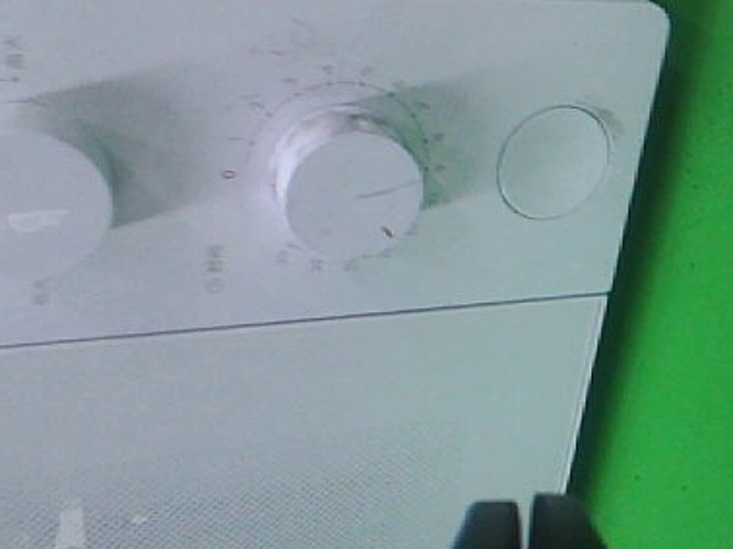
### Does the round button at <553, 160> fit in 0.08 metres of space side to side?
yes

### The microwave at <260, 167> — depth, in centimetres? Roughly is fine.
roughly 25 centimetres

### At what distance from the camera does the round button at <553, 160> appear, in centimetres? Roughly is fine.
roughly 28 centimetres

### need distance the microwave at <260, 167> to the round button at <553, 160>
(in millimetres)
roughly 82 millimetres

